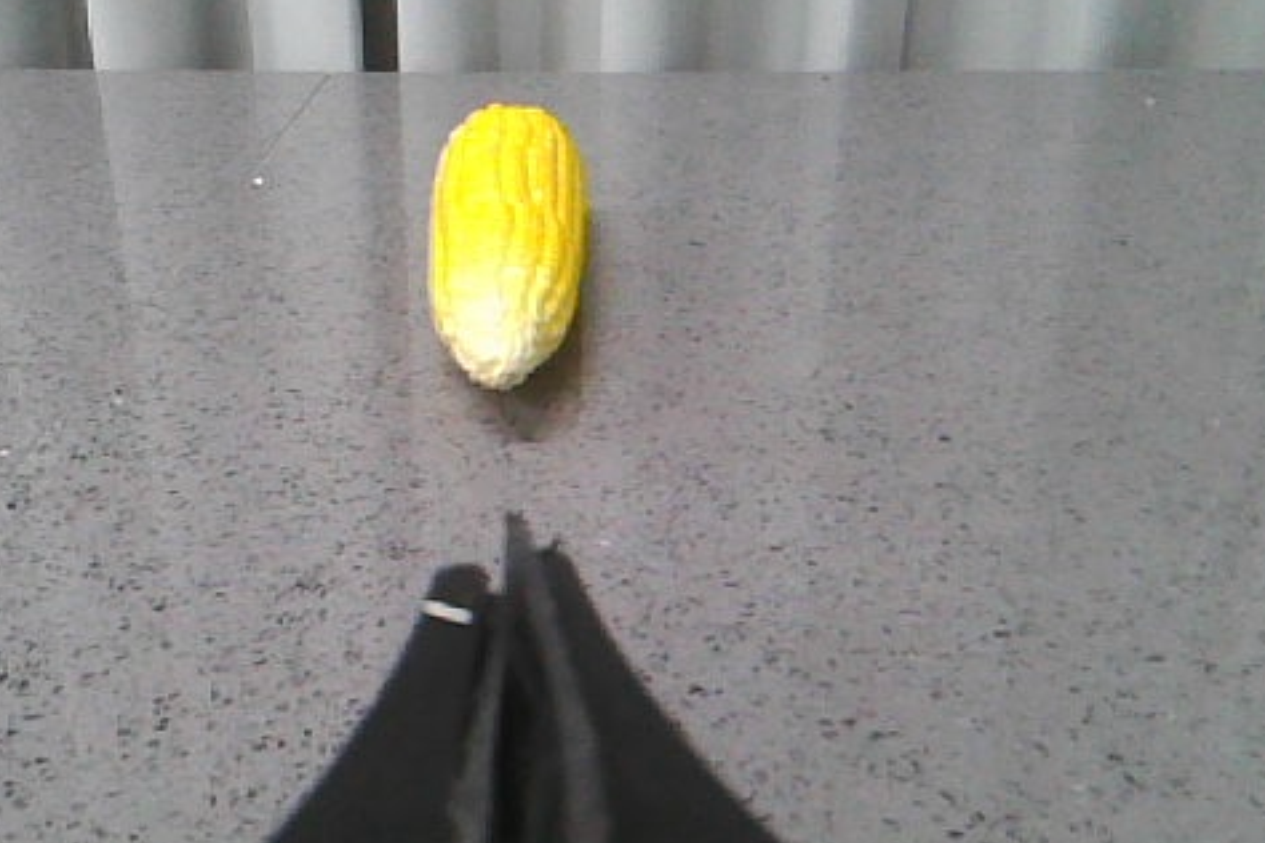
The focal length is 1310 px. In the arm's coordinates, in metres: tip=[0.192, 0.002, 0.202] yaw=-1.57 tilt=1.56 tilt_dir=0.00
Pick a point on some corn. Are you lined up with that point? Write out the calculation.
Corn: at (511, 238)
Spot straight below the gripper: below the picture
Error right in the picture ≈ 0.000 m
Error up in the picture ≈ 0.253 m
Picture right, in the arm's axes = (cos(yaw), sin(yaw)) = (cos(-1.57), sin(-1.57)) = (0.001, -1.000)
Picture up, in the arm's axes = (-sin(yaw), cos(yaw)) = (1.000, 0.001)
Move = error right × picture right + error up × picture up = 0.000 × (0.001, -1.000) + 0.253 × (1.000, 0.001) = (0.253, 0.000) m
New position = tip + move = (0.192, 0.002) + (0.253, 0.000) = (0.445, 0.002) m
Length of the move = √(0.253² + 0.000²) = 0.253 m
Lined up (within 0.02 m)? 0.253 ≥ 0.02, so no
